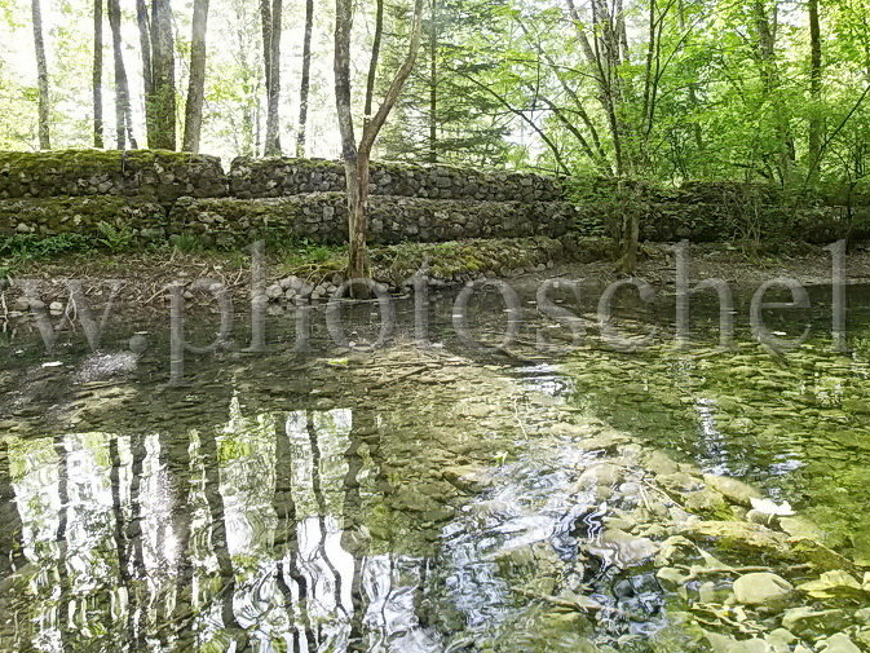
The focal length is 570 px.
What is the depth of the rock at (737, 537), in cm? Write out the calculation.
Edge pixels: (682, 531), (790, 547)
True span ≈ 40.6 cm
Span in the image = sqrt((790 - 682)^2 + (547 - 531)^2) = 109 px
Distance = focal length * true span / span in the image = 570 * 40.6 / 109 = 212.3 cm
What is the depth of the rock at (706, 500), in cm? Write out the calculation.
Edge pixels: (681, 499), (731, 512)
True span ≈ 21.8 cm
Span in the image = sqrt((731 - 681)^2 + (512 - 499)^2) = 52 px
Distance = focal length * true span / span in the image = 570 * 21.8 / 52 = 239.0 cm
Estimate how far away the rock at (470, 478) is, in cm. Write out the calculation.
Edge pixels: (442, 472), (493, 483)
True span ≈ 24.7 cm
Span in the image = sqrt((493 - 442)^2 + (483 - 472)^2) = 52 px
Distance = focal length * true span / span in the image = 570 * 24.7 / 52 = 270.8 cm
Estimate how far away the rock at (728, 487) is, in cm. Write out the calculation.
Edge pixels: (704, 474), (759, 497)
True span ≈ 26.0 cm
Span in the image = sqrt((759 - 704)^2 + (497 - 474)^2) = 60 px
Distance = focal length * true span / span in the image = 570 * 26.0 / 60 = 247.0 cm
